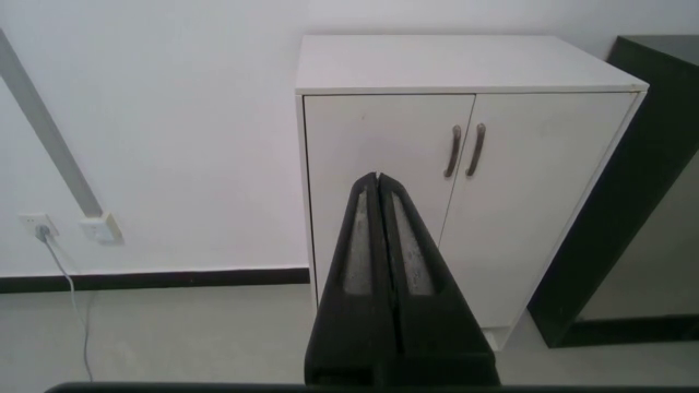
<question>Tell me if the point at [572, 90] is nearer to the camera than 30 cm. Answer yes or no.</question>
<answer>no</answer>
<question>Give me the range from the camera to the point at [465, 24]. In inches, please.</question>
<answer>~26.3 in</answer>
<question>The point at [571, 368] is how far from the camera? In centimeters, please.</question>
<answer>~93.0 cm</answer>
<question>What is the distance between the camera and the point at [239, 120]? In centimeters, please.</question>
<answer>~75.7 cm</answer>
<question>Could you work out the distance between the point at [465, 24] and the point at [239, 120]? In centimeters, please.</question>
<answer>~48.5 cm</answer>
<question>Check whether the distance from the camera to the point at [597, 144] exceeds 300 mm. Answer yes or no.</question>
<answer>yes</answer>
